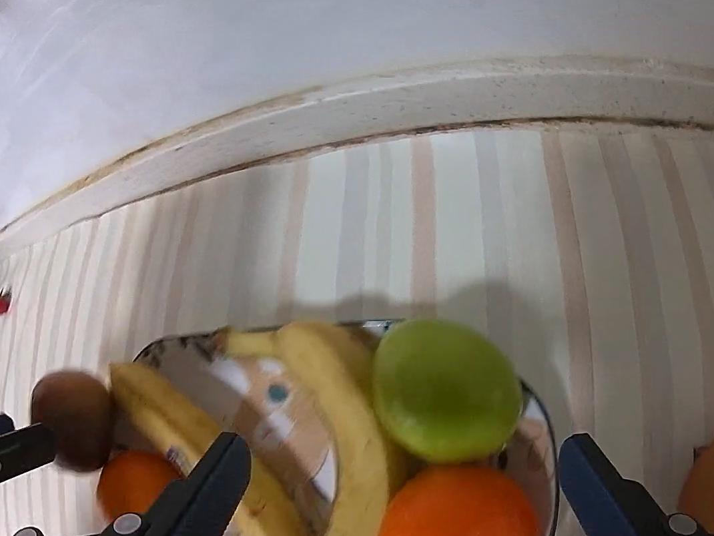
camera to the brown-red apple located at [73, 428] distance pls Approximately 6.6 in.
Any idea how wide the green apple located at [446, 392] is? Approximately 2.3 in.
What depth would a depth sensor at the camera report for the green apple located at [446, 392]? Approximately 5.7 in.
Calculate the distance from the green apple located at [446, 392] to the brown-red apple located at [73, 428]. Approximately 7.8 in.
